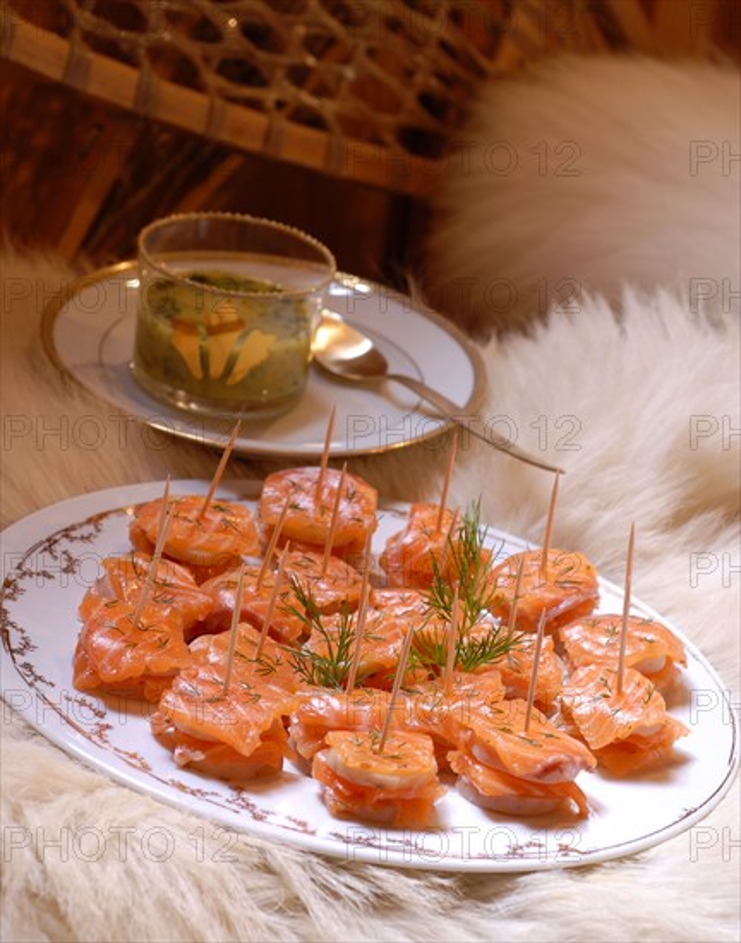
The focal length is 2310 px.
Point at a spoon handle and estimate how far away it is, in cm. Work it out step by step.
Position in the image: (451, 417)
Edge pixels: (386, 374), (563, 474)
Apparent span = √((563 − 386)² + (474 − 374)²) = 203 px
Physical span ≈ 8.8 cm
Depth = focal length × physical span ÷ apparent span = 2310 × 8.8 ÷ 203 = 100.1 cm
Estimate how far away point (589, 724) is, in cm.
81.2
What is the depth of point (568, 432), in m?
0.984
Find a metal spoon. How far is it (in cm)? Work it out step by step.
Position in the image: (374, 367)
Edge pixels: (316, 331), (561, 472)
Apparent span = √((561 − 316)² + (472 − 331)²) = 283 px
Physical span ≈ 12.9 cm
Depth = focal length × physical span ÷ apparent span = 2310 × 12.9 ÷ 283 = 105.3 cm
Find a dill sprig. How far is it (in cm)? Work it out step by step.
Position in the image: (469, 602)
Edge pixels: (458, 669), (474, 501)
Apparent span = √((474 − 458)² + (669 − 501)²) = 169 px
Physical span ≈ 6.3 cm
Depth = focal length × physical span ÷ apparent span = 2310 × 6.3 ÷ 169 = 86.1 cm
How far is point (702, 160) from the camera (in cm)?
111.0
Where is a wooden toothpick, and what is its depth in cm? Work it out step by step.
Position in the image: (625, 609)
Edge pixels: (618, 693), (633, 523)
Apparent span = √((633 − 618)² + (693 − 523)²) = 171 px
Physical span ≈ 6.0 cm
Depth = focal length × physical span ÷ apparent span = 2310 × 6.0 ÷ 171 = 81.1 cm
